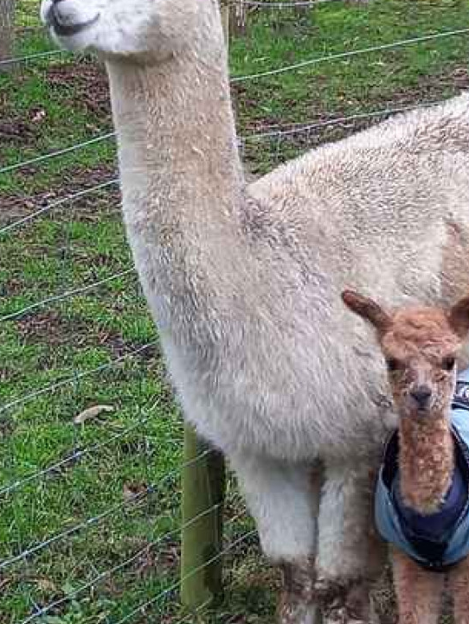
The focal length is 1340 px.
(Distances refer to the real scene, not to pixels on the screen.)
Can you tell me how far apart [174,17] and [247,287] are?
621 millimetres

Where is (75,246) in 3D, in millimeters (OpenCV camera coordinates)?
(-737, -304, 6269)

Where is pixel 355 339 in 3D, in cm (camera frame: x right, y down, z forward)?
(28, 6, 312)

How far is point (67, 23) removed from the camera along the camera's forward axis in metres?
2.76

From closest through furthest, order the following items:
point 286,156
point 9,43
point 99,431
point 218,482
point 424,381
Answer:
point 424,381
point 218,482
point 99,431
point 286,156
point 9,43

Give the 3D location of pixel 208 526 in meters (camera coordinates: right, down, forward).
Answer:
(-0.07, 0.60, 3.74)

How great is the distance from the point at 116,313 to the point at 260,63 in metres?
4.29

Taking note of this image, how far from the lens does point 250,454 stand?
3233 millimetres

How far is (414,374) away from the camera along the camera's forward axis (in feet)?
9.30

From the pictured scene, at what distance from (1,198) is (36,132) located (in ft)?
3.19

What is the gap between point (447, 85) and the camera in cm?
884

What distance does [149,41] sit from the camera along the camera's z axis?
2895 millimetres

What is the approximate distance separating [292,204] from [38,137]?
4.79m

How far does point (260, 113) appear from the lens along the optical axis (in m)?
8.34

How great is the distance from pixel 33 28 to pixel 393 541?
8.22 meters

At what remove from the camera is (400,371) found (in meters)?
2.88

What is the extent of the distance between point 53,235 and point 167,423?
1.96 meters

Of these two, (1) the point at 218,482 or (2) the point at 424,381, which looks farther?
(1) the point at 218,482

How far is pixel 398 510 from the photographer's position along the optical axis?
296cm

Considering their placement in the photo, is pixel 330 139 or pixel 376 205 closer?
pixel 376 205

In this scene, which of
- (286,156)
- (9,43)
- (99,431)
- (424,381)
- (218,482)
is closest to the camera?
(424,381)

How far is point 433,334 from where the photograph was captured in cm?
289

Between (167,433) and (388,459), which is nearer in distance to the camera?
(388,459)
